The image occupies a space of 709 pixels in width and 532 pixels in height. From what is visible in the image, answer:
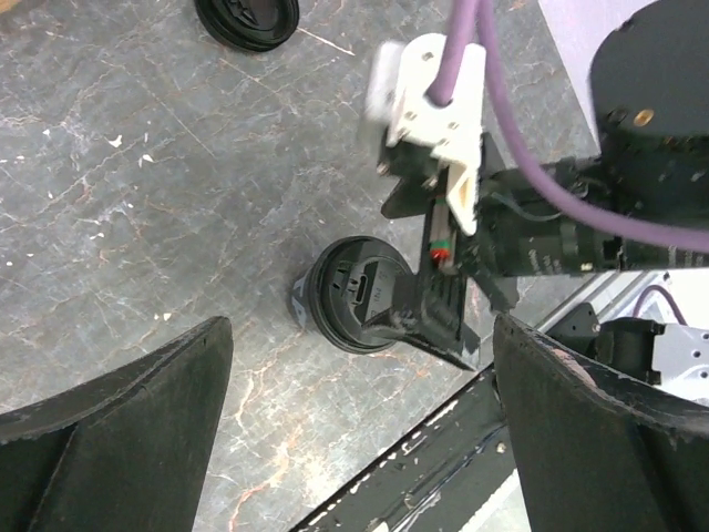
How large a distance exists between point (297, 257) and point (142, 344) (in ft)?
0.49

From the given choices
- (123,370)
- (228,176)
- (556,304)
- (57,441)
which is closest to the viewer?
(57,441)

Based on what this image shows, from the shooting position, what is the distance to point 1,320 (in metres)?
0.33

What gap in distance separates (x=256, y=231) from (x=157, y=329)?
116 millimetres

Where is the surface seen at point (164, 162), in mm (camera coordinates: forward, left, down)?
(398, 156, -85)

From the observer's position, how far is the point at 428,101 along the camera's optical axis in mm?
171

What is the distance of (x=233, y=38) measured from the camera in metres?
0.42

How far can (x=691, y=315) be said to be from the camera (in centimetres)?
74.2

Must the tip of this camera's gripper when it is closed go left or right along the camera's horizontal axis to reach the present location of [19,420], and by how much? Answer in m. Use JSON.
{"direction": "left", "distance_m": 0.056}

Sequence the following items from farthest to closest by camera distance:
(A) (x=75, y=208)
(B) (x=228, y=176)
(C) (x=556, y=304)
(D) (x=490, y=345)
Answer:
(C) (x=556, y=304) > (D) (x=490, y=345) > (B) (x=228, y=176) > (A) (x=75, y=208)

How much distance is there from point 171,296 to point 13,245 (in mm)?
111

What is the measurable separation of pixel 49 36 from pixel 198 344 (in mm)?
371

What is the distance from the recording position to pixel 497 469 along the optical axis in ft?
1.70

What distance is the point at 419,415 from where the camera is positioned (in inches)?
19.05

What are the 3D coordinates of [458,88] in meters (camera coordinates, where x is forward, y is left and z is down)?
(0.175, -0.038, -0.065)

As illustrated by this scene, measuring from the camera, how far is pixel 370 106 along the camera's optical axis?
0.17m

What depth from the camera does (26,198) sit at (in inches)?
13.71

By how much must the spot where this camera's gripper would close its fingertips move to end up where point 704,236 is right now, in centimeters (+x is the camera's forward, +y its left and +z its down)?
(2.0, -12.5, -3.0)

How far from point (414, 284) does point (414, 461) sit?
326 mm

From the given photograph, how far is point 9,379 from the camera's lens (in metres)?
0.33

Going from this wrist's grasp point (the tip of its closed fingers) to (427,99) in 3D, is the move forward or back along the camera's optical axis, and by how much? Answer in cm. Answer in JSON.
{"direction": "forward", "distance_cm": 2.2}

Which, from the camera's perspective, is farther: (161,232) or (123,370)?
(161,232)

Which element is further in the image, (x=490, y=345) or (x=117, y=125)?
(x=490, y=345)

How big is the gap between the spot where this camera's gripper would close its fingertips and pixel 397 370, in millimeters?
342

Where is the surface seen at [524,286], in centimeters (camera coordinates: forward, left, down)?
(58.0, -20.8, 2.5)

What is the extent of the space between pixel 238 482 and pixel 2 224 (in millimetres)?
262

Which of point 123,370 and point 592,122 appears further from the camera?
point 592,122
